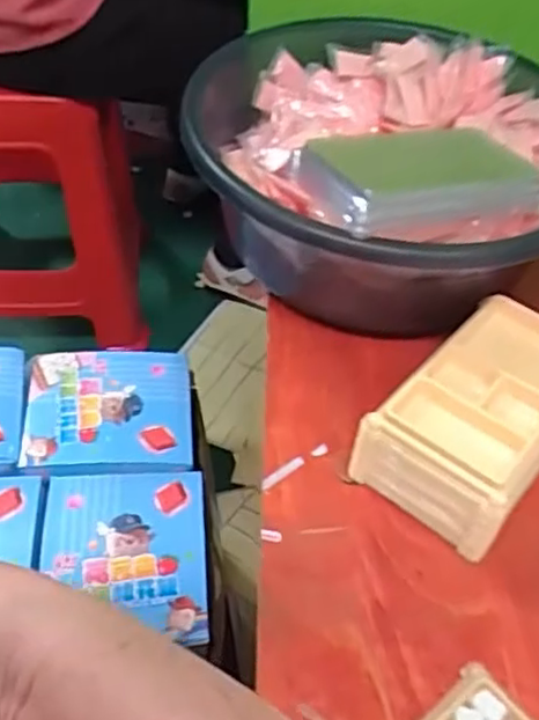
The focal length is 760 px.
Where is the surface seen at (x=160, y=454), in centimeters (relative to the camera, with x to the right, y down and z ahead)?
(-10.7, 9.3, 74.5)

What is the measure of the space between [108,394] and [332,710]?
0.501 meters

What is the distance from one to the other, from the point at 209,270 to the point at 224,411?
28.5 centimetres

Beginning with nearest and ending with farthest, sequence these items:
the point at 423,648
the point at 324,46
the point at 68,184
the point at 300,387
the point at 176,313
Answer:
the point at 423,648, the point at 300,387, the point at 324,46, the point at 68,184, the point at 176,313

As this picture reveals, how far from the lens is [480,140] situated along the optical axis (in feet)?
1.575

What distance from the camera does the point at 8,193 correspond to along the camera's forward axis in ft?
4.869

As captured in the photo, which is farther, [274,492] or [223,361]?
[223,361]

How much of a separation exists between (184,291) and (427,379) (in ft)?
3.621

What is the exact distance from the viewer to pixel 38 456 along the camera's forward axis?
73.3cm

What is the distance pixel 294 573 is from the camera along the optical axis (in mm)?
383

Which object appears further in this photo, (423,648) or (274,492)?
(274,492)

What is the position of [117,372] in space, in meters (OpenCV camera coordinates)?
(-0.159, 0.013, 0.798)

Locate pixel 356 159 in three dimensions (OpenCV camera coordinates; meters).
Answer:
(0.053, -0.123, 0.471)

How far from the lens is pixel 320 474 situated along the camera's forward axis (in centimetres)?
42.3

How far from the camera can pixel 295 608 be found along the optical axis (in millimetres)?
373

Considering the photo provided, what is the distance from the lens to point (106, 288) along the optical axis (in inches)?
53.17

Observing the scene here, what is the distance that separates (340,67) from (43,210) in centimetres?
108.1

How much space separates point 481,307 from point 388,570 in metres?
0.167

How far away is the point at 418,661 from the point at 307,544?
78mm

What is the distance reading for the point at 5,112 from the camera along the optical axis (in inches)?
39.96

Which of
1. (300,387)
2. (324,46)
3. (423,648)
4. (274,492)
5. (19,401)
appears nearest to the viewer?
(423,648)

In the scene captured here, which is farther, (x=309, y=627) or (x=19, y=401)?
(x=19, y=401)

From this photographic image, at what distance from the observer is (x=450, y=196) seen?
413 mm
